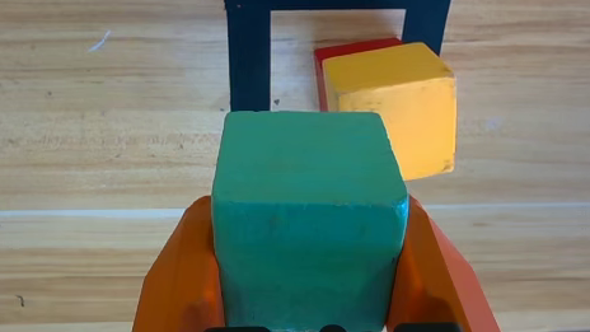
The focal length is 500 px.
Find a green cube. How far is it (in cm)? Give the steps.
Position in the image: (303, 218)
Edges: (212, 222), (406, 222)
Size in pixels = 406 − 212 = 194 px
Real size ≈ 4.2 cm
Depth = focal length × real size ÷ size in pixels = 500 × 4.2 ÷ 194 = 10.8 cm
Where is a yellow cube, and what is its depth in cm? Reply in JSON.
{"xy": [394, 107], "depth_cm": 16.9}
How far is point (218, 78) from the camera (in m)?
0.243
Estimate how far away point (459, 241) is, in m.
0.305
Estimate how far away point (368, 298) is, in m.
0.120
